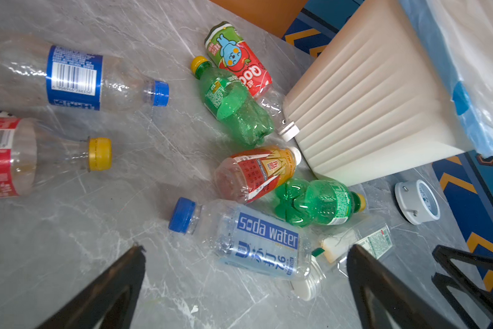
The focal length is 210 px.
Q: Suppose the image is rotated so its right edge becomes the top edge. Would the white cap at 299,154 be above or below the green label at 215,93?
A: Above.
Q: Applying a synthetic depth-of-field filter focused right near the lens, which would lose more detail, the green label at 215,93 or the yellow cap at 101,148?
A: The green label.
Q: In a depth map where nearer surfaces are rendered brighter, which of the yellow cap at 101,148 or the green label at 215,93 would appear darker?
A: The green label.
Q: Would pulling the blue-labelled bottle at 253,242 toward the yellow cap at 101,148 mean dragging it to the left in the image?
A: Yes.
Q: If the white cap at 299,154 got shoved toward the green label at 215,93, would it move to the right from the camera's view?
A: No.
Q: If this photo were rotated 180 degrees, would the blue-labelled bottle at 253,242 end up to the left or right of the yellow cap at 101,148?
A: Left.
